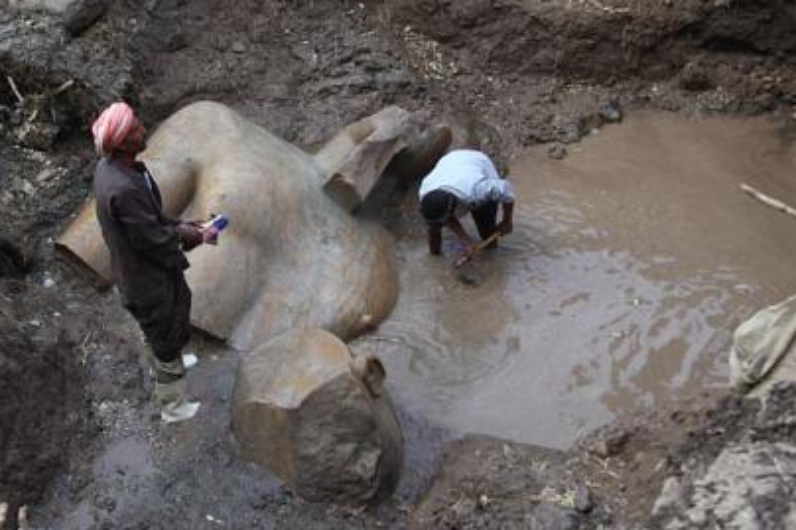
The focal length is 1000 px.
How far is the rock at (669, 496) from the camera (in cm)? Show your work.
Edges: (679, 477), (660, 517)
Physical span ≈ 14.6 cm
Span in pixels = √((679 - 660)² + (517 - 477)²) = 44 px
Distance from the camera = focal length · physical span / span in pixels = 1000 · 14.6 / 44 = 331.8 cm
